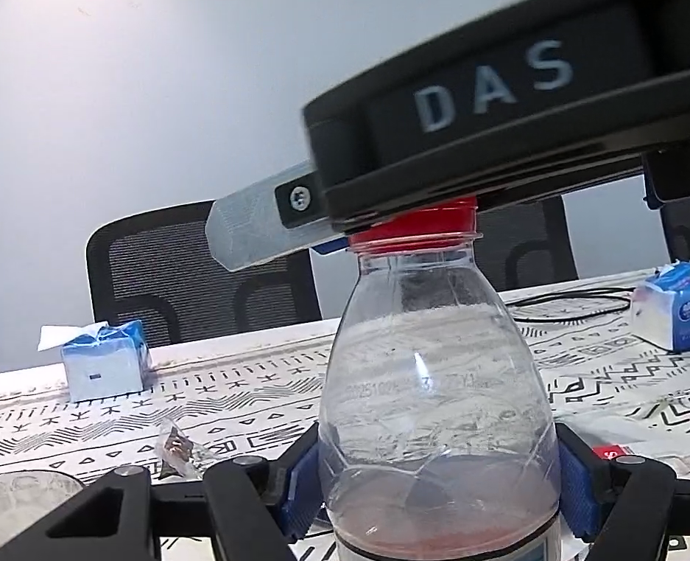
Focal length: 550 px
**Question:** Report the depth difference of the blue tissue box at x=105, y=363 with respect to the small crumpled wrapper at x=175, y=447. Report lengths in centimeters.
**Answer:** 24.9 cm

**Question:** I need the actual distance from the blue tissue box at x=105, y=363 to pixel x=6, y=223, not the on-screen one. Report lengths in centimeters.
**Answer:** 123.8 cm

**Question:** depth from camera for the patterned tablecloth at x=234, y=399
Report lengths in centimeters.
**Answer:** 57.3 cm

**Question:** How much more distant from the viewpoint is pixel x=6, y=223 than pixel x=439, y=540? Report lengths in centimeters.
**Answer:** 142.9 cm

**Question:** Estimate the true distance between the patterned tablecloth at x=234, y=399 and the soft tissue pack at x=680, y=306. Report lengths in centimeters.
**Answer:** 48.7 cm

